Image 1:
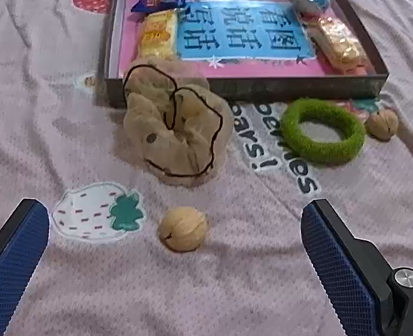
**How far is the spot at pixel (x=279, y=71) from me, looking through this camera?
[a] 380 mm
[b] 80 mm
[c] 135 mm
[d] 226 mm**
[a] 380 mm

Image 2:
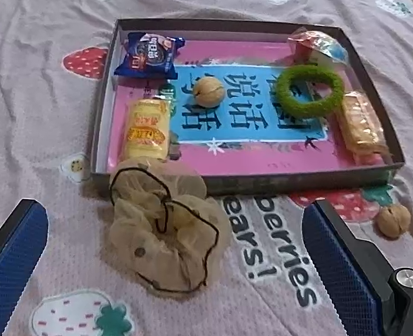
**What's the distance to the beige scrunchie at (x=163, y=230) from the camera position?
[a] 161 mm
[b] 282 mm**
[b] 282 mm

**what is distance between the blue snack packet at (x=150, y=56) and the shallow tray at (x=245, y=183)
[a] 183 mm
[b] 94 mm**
[a] 183 mm

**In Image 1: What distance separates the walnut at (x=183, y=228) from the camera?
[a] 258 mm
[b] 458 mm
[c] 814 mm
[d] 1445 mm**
[a] 258 mm

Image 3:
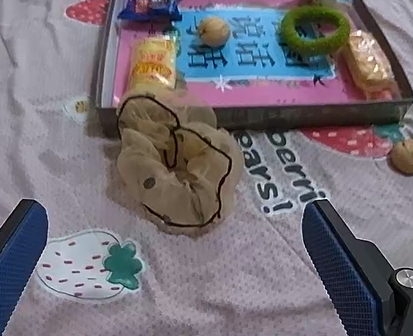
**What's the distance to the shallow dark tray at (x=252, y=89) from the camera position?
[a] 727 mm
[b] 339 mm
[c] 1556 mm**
[b] 339 mm

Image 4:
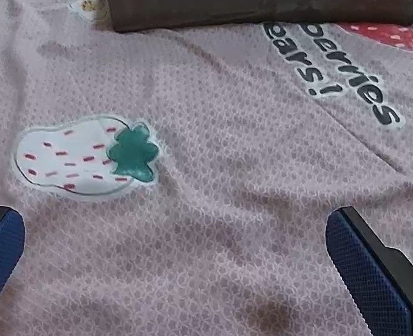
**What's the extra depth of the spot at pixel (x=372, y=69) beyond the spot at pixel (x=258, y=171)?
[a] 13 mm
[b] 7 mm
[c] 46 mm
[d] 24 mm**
[c] 46 mm

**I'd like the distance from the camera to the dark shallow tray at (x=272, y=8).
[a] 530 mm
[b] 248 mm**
[b] 248 mm

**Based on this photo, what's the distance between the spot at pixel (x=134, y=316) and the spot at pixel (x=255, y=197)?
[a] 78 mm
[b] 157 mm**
[a] 78 mm

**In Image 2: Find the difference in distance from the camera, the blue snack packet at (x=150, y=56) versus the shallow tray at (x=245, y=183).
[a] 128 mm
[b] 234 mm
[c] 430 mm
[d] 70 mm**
[d] 70 mm

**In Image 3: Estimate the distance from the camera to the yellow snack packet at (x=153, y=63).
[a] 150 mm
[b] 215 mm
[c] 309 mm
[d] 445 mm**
[c] 309 mm

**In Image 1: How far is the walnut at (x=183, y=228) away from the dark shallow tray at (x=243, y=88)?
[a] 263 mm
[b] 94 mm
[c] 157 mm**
[c] 157 mm

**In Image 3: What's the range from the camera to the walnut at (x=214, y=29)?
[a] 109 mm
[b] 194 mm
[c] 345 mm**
[c] 345 mm

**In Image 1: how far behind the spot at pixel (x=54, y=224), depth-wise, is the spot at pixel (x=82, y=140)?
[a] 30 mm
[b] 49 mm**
[b] 49 mm

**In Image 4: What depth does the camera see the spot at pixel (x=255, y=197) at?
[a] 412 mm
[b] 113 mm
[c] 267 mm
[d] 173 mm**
[d] 173 mm

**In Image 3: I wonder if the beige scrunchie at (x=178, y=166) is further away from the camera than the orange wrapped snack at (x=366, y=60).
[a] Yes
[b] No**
[b] No

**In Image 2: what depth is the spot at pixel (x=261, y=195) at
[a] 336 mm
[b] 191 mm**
[a] 336 mm

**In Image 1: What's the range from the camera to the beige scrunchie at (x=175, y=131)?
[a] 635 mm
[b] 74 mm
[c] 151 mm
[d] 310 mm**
[d] 310 mm

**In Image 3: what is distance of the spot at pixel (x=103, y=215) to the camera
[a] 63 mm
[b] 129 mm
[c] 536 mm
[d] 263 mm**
[d] 263 mm

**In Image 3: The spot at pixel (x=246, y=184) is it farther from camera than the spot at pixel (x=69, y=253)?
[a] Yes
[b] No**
[a] Yes

